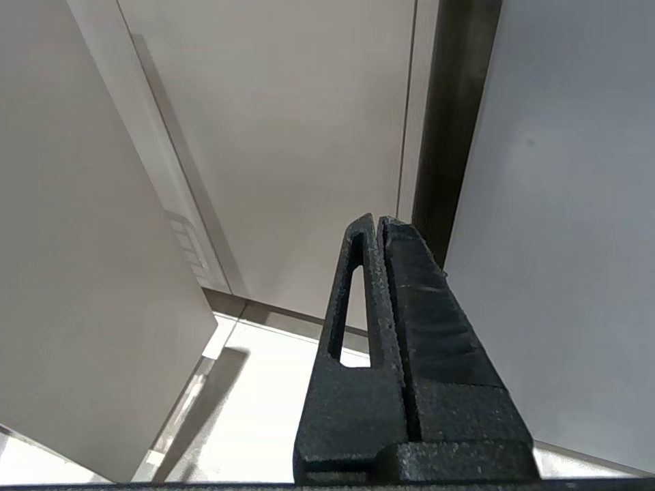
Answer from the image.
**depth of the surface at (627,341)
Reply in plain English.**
Looking through the camera, the surface at (627,341) is about 17.6 inches away.

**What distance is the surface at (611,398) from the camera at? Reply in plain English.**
From where the picture was taken, the surface at (611,398) is about 20.8 inches away.

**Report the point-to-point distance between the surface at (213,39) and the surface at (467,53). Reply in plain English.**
The vector from the surface at (213,39) to the surface at (467,53) has a length of 9.9 inches.

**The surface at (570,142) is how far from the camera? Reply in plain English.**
The surface at (570,142) has a depth from the camera of 12.4 inches.

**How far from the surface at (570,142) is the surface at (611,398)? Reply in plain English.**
The estimated distance from the surface at (570,142) to the surface at (611,398) is 15.2 inches.

